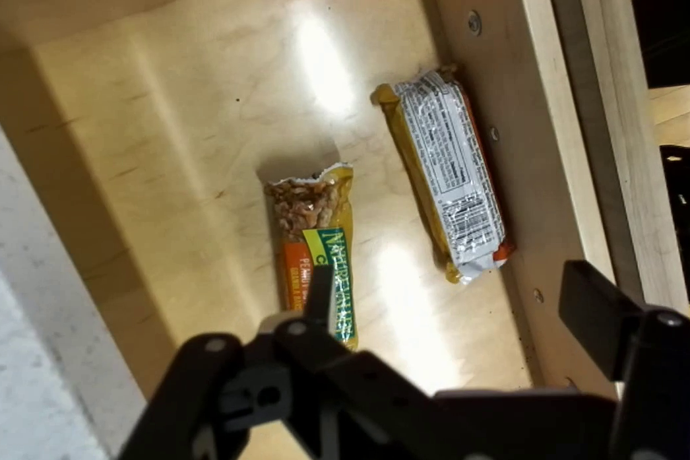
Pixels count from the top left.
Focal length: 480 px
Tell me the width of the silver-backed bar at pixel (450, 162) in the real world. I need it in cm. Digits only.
4.4
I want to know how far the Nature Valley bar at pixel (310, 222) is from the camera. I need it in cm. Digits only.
26.3
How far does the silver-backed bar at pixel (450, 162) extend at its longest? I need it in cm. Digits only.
12.3
